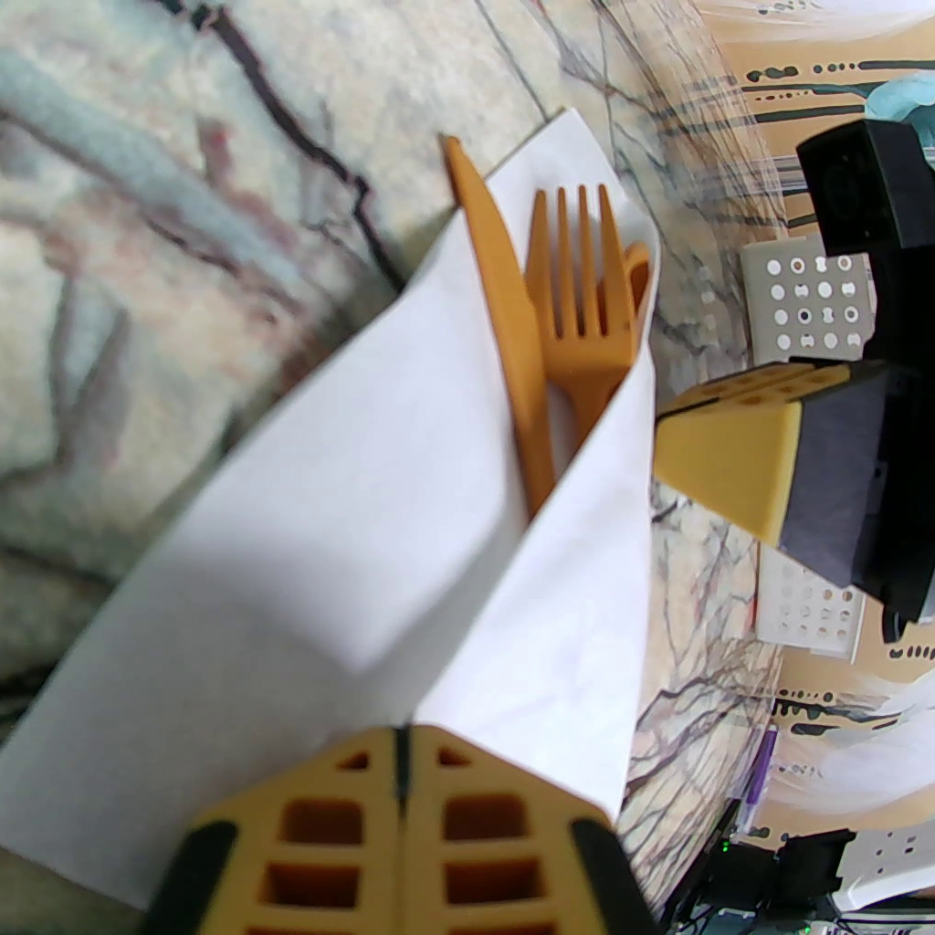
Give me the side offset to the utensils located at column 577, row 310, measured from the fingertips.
Should be 0.045 meters to the right.
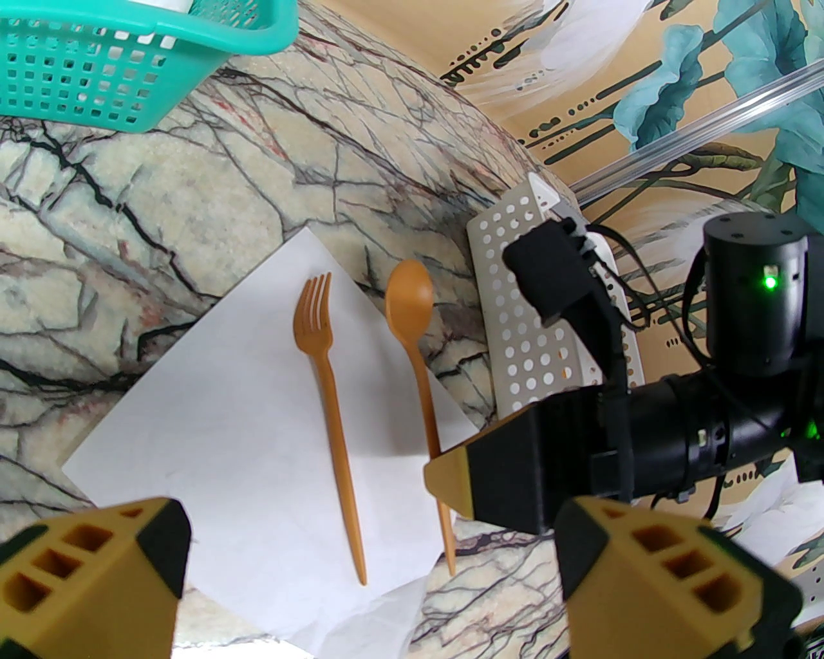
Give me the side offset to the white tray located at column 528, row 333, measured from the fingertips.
Should be 0.134 meters to the right.
